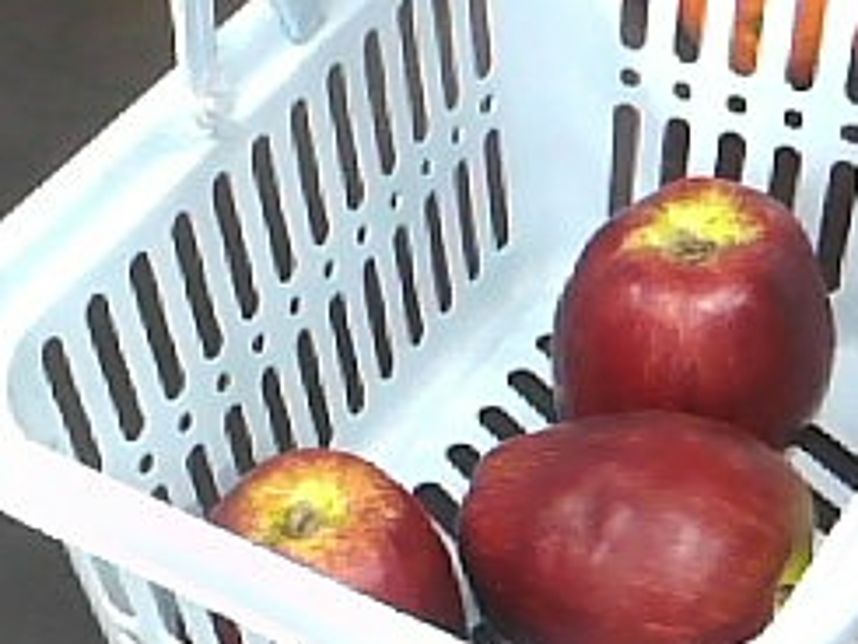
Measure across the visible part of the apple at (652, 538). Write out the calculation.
Real span ≈ 7.5 cm
Endpoints: (464, 553), (809, 527)
Span in pixels = √((809 - 464)² + (553 - 527)²) = 346 px
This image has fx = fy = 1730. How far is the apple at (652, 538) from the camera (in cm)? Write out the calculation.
Distance = focal length × real span / span in pixels = 1730 × 7.5 / 346 = 37.5 cm
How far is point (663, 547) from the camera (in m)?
0.367
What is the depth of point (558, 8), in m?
0.474
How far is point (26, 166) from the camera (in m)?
0.654
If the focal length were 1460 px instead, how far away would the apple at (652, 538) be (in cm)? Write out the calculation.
Distance = focal length × real span / span in pixels = 1460 × 7.5 / 346 = 31.6 cm
